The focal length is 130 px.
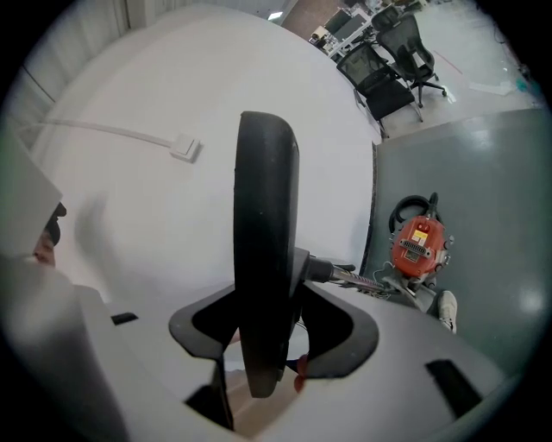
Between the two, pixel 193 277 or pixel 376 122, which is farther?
pixel 376 122

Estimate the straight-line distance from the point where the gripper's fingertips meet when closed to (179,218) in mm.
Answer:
482

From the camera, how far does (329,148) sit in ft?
2.376

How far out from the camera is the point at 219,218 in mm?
486

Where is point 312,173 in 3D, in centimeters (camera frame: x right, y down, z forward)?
(19.7, -24.6, 65.9)

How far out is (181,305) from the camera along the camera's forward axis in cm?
40.5

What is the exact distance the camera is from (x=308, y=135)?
26.14 inches

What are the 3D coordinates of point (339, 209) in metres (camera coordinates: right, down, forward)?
(0.377, -0.059, 0.725)

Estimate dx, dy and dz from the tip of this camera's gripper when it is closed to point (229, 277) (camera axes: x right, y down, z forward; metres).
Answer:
(-0.179, 0.184, 0.383)

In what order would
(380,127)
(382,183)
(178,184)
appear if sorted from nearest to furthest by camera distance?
(178,184) → (382,183) → (380,127)

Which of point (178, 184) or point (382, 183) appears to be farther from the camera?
point (382, 183)

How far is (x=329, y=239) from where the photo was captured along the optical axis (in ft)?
2.239

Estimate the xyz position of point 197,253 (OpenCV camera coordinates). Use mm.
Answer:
(-301, 131, 448)

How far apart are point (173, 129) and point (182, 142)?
0.292 ft

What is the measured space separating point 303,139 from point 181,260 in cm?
81.9

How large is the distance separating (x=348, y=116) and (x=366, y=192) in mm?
669

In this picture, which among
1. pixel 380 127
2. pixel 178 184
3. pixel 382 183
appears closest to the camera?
pixel 178 184

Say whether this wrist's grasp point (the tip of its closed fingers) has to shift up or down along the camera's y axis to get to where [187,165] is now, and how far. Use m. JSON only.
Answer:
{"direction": "up", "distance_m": 0.268}

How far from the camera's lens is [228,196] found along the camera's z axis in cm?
50.1

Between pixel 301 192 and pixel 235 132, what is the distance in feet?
1.375

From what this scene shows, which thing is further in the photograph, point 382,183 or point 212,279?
point 382,183

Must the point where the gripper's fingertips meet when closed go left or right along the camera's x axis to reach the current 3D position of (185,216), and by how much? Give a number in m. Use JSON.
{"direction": "left", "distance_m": 0.336}

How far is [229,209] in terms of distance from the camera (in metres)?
0.502

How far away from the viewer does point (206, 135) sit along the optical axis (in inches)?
18.32

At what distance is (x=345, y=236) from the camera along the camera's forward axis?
28.99 inches

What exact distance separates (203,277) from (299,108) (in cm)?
103.2

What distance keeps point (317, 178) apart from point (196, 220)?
0.618 metres
